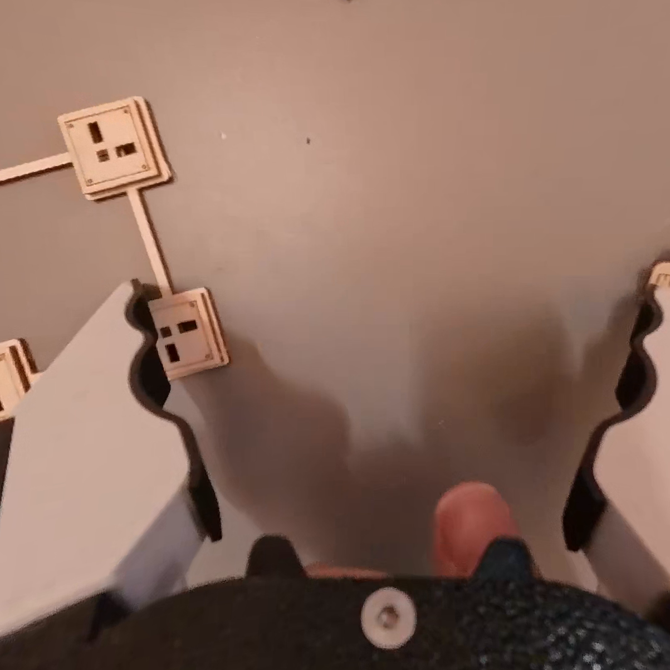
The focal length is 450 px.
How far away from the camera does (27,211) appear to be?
5.81 inches

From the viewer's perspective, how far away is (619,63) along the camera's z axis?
4.92 inches

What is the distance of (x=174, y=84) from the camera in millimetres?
138

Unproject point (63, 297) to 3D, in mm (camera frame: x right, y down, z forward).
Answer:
(-82, -13, 151)

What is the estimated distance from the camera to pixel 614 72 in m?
0.13

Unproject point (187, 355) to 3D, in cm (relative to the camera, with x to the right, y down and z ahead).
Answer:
(-4.4, 0.5, 14.9)

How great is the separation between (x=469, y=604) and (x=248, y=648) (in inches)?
0.96

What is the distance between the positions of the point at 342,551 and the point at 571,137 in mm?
156

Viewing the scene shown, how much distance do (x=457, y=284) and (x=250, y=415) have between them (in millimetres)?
80

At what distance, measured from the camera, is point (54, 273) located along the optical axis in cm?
15.0

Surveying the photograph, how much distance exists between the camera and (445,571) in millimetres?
141

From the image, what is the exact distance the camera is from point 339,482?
0.507 ft

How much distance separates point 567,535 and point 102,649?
2.65 inches

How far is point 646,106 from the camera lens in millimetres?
126

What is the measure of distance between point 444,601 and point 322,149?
4.88 inches

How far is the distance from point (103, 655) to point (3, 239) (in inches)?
5.41

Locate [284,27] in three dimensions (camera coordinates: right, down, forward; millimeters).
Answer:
(-14, -93, 133)

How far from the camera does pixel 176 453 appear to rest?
3.09 inches
